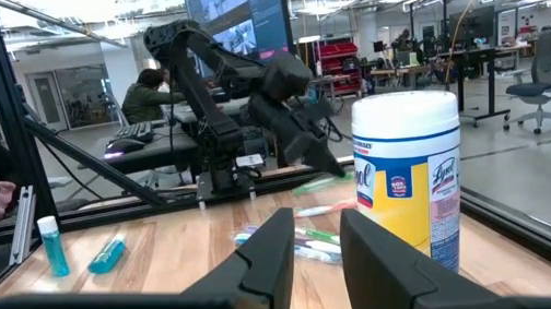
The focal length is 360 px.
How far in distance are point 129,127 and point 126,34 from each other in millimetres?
4004

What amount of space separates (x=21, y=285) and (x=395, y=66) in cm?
551.6

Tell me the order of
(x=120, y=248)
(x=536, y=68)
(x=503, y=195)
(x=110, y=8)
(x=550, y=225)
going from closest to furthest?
(x=120, y=248) → (x=550, y=225) → (x=503, y=195) → (x=536, y=68) → (x=110, y=8)

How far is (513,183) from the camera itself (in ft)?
9.01

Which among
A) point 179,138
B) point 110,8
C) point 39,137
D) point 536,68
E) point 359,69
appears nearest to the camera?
point 39,137

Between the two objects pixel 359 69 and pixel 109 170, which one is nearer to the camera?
pixel 109 170

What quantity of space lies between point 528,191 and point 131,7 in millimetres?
5014

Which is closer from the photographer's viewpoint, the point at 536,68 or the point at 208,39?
the point at 208,39

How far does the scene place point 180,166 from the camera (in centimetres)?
113.9

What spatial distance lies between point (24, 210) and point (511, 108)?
18.286 ft

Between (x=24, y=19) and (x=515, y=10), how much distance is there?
666.8 cm

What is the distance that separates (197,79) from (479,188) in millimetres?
2726

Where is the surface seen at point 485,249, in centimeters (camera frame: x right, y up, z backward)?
(27.3, -12.3, -45.0)

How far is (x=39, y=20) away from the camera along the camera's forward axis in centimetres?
460.4

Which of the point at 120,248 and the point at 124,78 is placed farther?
the point at 124,78

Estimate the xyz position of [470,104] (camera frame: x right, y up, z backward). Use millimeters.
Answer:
(2942, 759, -5290)

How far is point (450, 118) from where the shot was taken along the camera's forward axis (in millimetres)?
340

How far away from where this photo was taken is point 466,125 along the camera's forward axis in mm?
4756

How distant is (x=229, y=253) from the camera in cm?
53.9

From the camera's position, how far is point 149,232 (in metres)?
0.66

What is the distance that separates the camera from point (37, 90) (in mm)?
4802

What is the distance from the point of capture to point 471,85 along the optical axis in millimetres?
5626

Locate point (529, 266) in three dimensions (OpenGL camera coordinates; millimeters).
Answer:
(297, -131, -403)
